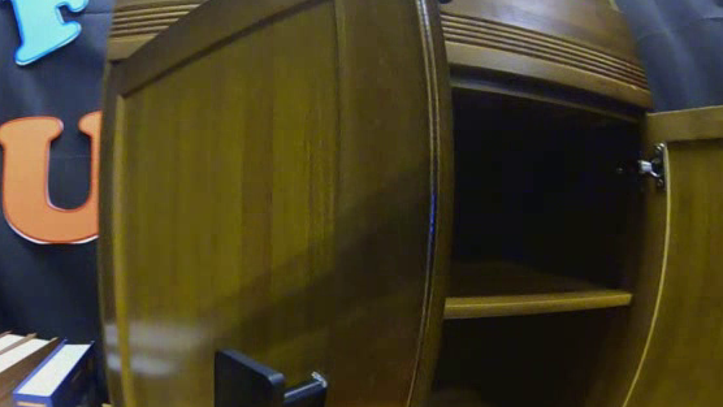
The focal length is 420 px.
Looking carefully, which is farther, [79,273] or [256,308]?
[79,273]

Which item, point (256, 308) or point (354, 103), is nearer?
point (354, 103)

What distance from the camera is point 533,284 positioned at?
0.456m

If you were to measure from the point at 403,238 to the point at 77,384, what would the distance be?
414 millimetres

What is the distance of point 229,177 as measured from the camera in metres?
0.202

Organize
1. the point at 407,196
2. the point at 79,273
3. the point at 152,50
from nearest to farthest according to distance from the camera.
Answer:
the point at 407,196 < the point at 152,50 < the point at 79,273

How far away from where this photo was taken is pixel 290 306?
0.172 metres

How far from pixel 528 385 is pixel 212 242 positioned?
0.609 metres

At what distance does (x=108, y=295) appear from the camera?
0.277 meters

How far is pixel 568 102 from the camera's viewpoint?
14.56 inches

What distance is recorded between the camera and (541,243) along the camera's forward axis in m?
0.606

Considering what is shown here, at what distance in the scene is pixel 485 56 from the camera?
338 mm

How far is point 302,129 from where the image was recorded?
17.4 cm

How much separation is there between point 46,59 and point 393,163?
0.868 metres

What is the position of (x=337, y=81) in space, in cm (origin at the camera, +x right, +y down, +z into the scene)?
(-0.8, -5.6, 16.3)

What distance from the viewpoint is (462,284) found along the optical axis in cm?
44.0

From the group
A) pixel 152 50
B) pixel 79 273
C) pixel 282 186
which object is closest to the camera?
pixel 282 186

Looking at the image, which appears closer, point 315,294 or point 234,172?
point 315,294

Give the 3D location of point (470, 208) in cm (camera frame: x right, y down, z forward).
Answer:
(17.4, 0.6, 64.9)

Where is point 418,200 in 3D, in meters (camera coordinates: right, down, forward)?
(0.019, -0.001, 0.141)

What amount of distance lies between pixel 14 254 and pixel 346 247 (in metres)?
0.803

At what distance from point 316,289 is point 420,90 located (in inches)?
3.78

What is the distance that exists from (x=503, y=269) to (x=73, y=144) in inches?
30.98
